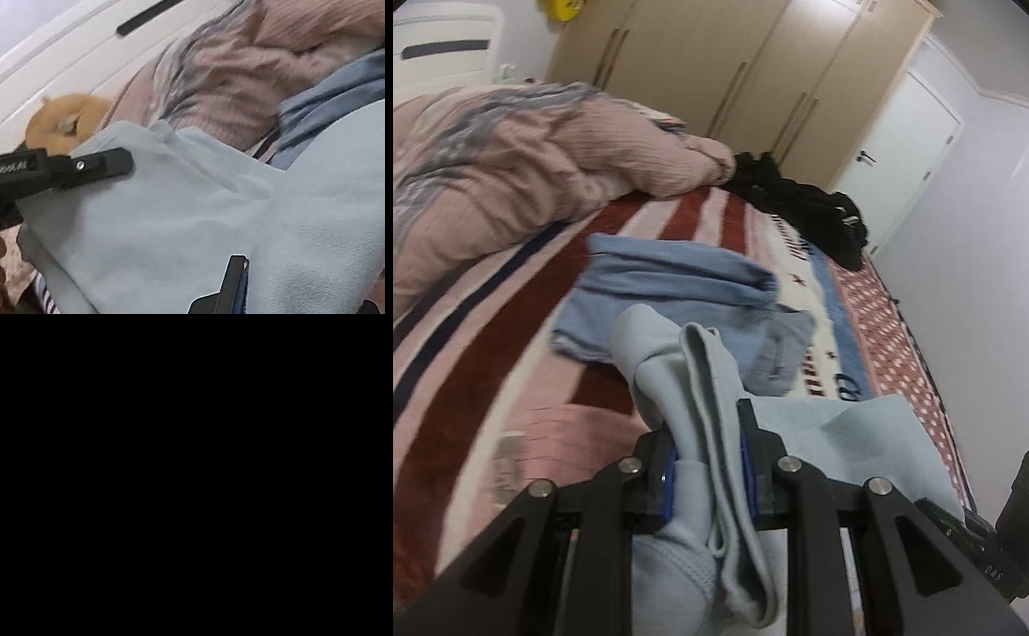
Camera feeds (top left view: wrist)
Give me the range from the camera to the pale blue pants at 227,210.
About 9.3 inches.
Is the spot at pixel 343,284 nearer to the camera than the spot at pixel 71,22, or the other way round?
That would be the spot at pixel 343,284.
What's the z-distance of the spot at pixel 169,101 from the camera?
I'd estimate 35.0 inches.
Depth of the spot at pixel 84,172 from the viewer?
Maybe 9.6 inches.
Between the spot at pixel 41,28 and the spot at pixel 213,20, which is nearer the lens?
The spot at pixel 213,20 is the nearer one.
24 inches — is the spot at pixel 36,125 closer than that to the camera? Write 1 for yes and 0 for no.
0
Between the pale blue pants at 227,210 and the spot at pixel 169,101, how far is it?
approx 26.7 inches
